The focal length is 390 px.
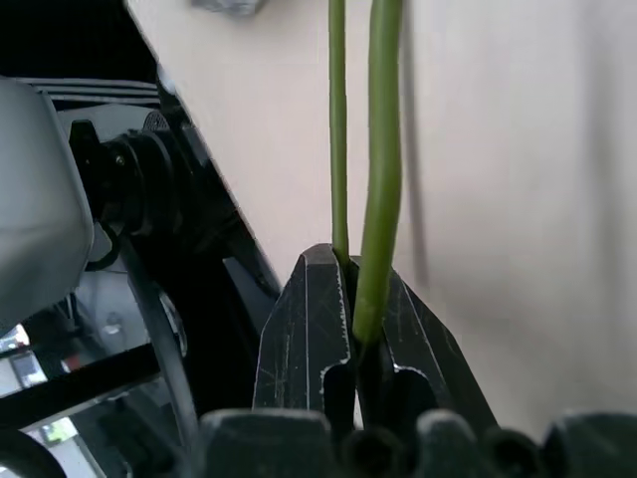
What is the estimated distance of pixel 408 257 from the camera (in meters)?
0.12

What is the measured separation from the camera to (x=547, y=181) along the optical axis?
0.293ft

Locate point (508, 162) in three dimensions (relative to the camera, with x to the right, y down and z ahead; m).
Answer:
(0.047, -0.018, 0.094)

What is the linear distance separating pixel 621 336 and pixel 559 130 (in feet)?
0.16

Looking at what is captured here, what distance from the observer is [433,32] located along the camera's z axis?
3.95 inches

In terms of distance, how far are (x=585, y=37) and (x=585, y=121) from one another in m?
0.02

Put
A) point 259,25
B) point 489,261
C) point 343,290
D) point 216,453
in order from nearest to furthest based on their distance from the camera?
point 216,453
point 343,290
point 489,261
point 259,25

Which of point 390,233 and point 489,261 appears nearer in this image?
point 390,233

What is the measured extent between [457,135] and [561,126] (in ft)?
0.08

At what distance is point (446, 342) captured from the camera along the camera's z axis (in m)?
0.07

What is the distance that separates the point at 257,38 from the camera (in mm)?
147

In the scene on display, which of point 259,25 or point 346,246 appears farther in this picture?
point 259,25

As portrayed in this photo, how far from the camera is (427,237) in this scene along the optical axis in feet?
0.37

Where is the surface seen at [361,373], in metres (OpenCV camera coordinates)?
(0.008, 0.024, 0.068)

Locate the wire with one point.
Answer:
(376, 198)

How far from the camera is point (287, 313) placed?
0.07 meters

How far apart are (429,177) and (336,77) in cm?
4.1

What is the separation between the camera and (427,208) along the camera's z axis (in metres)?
0.11
